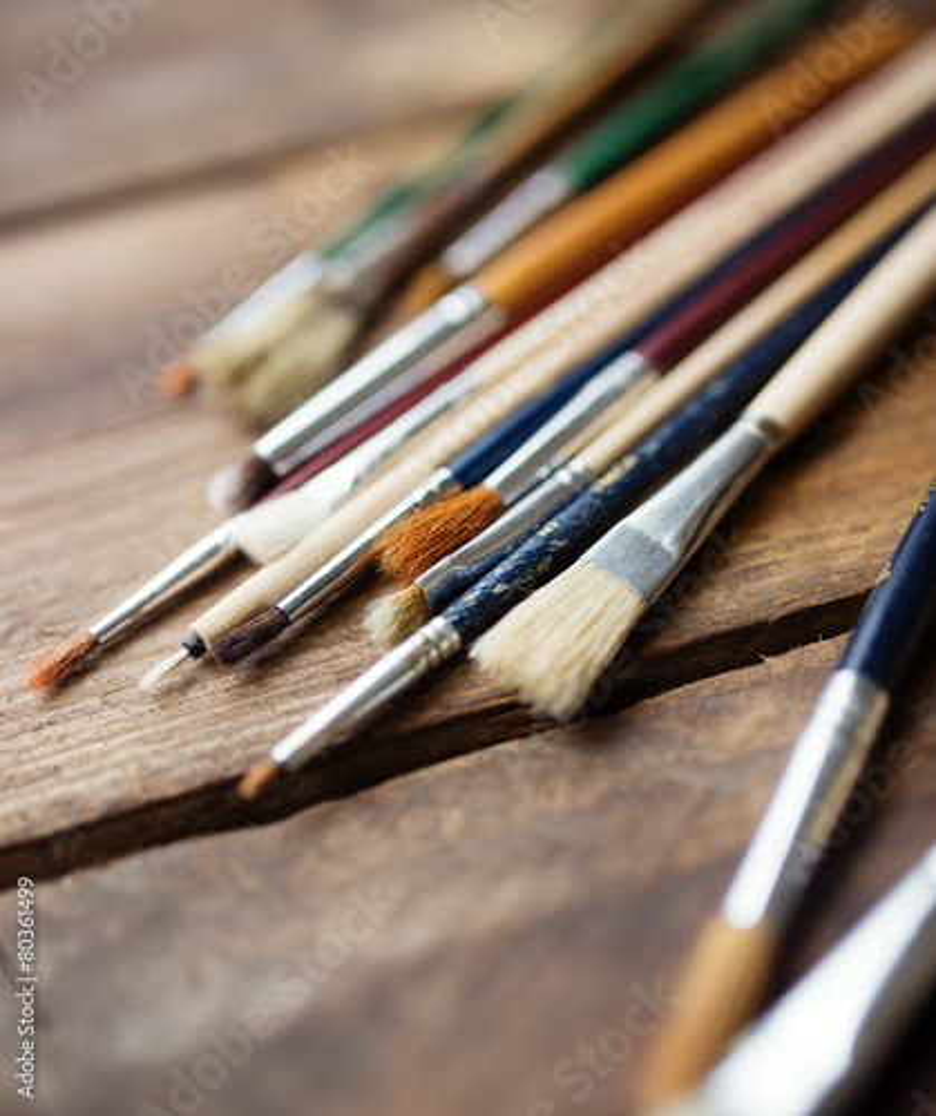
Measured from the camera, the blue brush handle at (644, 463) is 25.2 centimetres away.
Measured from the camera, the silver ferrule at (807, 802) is 21.5 centimetres away.
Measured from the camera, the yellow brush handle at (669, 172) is 30.7 centimetres away.
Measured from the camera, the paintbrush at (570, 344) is 27.1 centimetres away.
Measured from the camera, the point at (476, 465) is 25.6 centimetres away.
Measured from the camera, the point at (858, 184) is 29.4 centimetres away.
